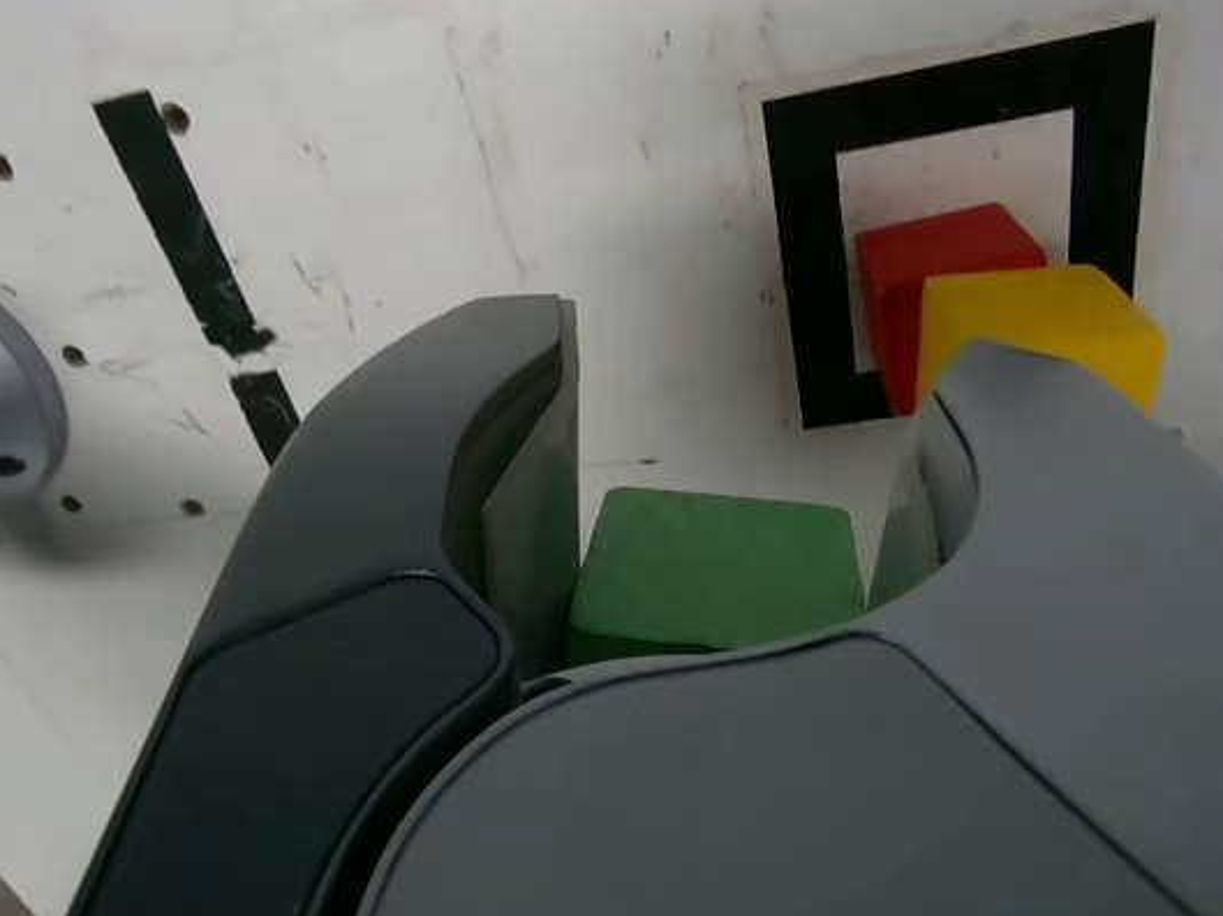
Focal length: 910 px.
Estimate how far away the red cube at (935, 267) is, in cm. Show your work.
Physical size ≈ 4.8 cm
Opposite edges: (872, 338), (993, 204)
Apparent size = √((993 − 872)² + (338 − 204)²) = 181 px
Distance = focal length × physical size ÷ apparent size = 910 × 4.8 ÷ 181 = 24.1 cm
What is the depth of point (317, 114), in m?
0.26
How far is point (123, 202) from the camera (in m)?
0.28
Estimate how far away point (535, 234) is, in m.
0.27
